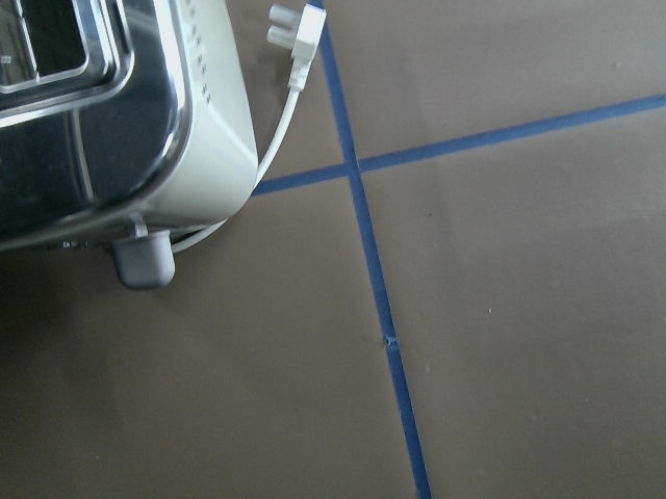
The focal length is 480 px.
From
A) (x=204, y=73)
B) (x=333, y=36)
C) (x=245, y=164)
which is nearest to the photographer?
(x=204, y=73)

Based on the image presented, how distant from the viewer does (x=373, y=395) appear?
0.36m

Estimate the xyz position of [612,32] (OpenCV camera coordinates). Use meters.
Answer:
(0.201, -0.159, 0.348)

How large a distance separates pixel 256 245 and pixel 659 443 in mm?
330

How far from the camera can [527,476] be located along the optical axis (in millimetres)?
355

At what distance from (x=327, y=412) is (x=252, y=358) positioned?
68 mm

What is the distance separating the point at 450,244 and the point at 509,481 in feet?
0.59

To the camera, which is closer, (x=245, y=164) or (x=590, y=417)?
(x=245, y=164)

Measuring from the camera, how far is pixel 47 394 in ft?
1.18

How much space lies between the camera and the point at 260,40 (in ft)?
1.15

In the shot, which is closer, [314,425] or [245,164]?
[245,164]

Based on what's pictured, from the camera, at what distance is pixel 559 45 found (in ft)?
1.14

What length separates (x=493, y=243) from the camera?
353 mm

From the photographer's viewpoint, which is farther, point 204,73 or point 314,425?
point 314,425

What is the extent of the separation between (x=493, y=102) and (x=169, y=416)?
331 millimetres

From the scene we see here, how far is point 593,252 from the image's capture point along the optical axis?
35.1 cm

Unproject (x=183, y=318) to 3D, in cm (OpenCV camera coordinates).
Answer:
(-11.1, 4.9, 35.7)

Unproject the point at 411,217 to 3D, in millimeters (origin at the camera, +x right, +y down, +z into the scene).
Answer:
(57, -25, 353)

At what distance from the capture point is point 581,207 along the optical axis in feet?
1.15

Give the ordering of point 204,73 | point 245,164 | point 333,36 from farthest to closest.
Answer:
point 333,36, point 245,164, point 204,73

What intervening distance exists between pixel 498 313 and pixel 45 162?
11.73 inches

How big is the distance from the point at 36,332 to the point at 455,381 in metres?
0.31

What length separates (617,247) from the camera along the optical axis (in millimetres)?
351
